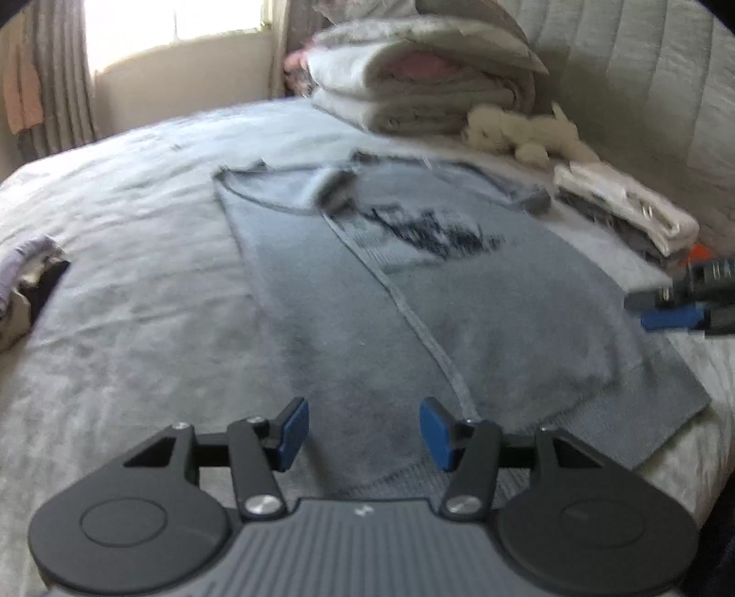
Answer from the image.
what depth is the white plush toy at pixel (519, 133) at
Answer in cm. A rough figure will do. Say it as you would aloud.
Answer:
Sixty centimetres.
What's the depth to the surface at (112, 277) in cm? A rough figure will do. Say it as you would aloud.
Answer:
Twenty-eight centimetres.
If I drew a straight line from the grey-blue knit sweater at pixel (460, 322) to the white plush toy at pixel (519, 133), how long would it be in cm? A rough figure will do. Say it as you would aloud.
Answer:
Sixty centimetres.
Where along the depth axis is the surface at (645, 354), counting from the camera in cm? A rough figure will do. Say it as you would aloud.
Answer:
Twenty-three centimetres.
So which is further, the grey-blue knit sweater at pixel (460, 322) or the surface at (546, 581)?
Answer:
The grey-blue knit sweater at pixel (460, 322).
Of the surface at (256, 297) and the surface at (568, 520), which is a longer way from the camera?
Answer:
The surface at (256, 297).
How far are the surface at (112, 277) and the surface at (568, 520) from each other in cm? A rough figure will do. Say it as you would aloud.
Answer:
Thirty-nine centimetres.
